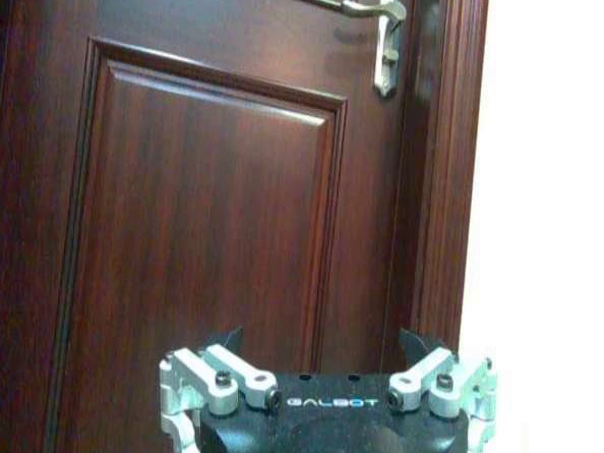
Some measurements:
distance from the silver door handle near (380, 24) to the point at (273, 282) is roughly 41 cm
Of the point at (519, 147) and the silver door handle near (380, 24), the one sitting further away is the silver door handle near (380, 24).
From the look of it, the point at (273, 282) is 59 cm from the camera.
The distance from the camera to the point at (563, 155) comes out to 50 cm.
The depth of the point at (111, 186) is 55 cm.
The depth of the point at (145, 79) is 57 cm.
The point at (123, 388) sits 55 cm from the camera.
